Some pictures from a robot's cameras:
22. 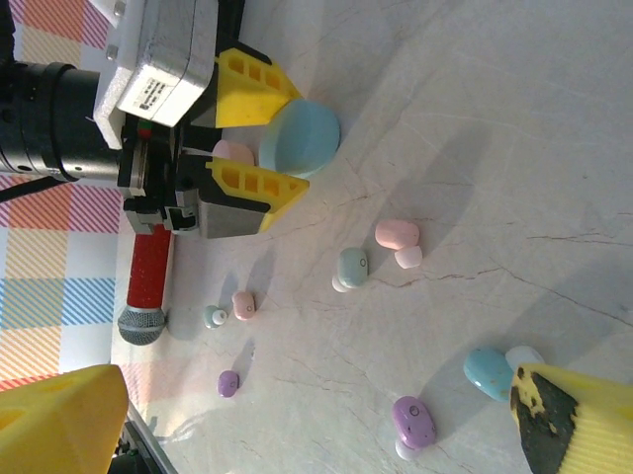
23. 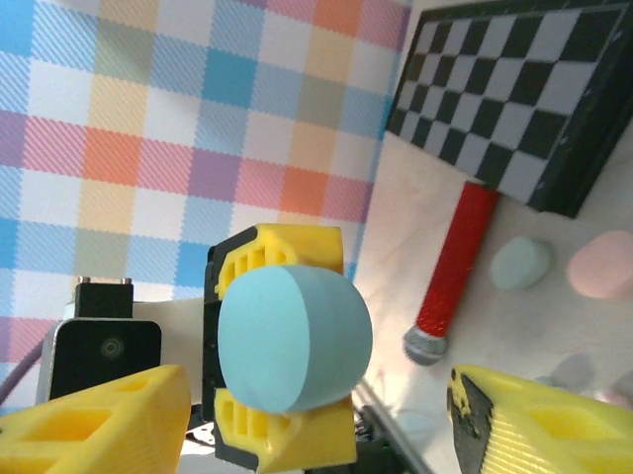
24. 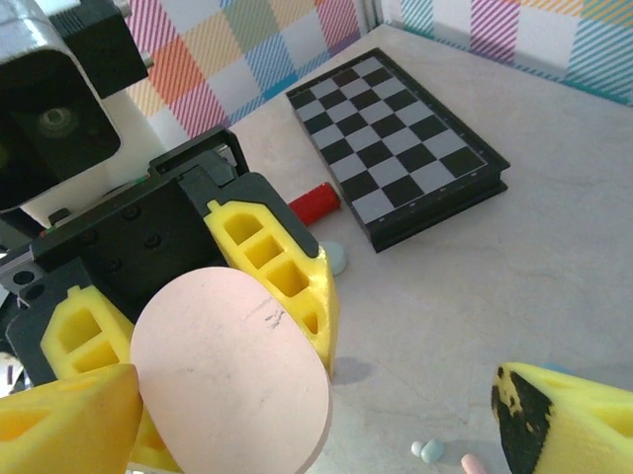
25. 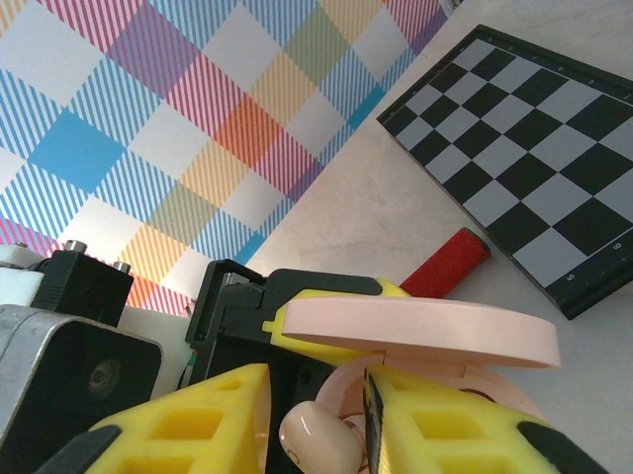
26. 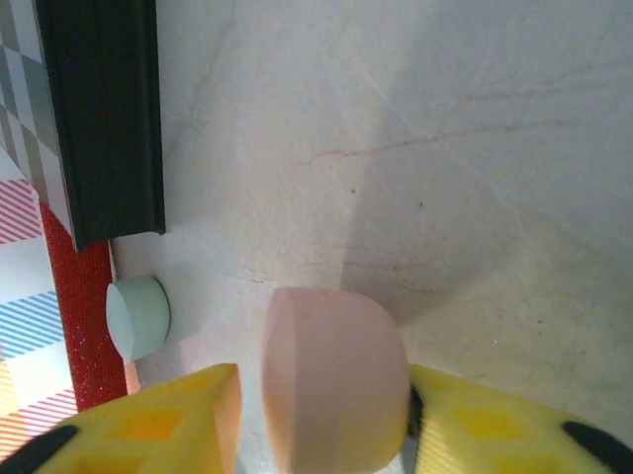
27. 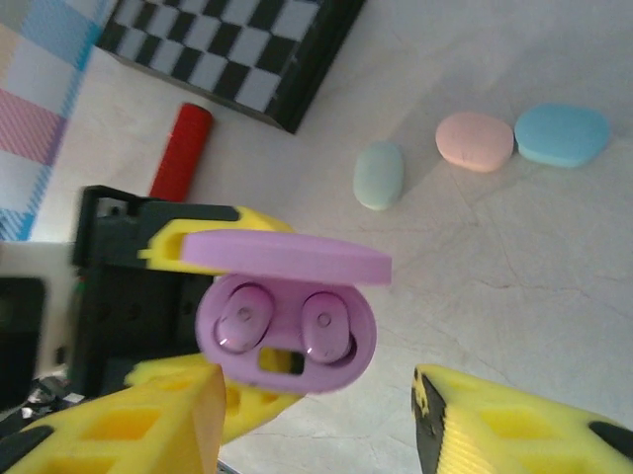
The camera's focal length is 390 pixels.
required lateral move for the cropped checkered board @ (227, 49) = left
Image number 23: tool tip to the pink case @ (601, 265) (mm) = 296
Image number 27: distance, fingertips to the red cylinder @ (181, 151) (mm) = 404
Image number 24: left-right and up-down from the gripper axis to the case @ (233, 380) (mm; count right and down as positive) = [-20, -2]
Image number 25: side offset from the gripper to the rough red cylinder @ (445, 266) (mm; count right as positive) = +131
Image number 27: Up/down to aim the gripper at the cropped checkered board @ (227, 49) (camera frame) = up
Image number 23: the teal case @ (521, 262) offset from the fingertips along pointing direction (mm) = 250
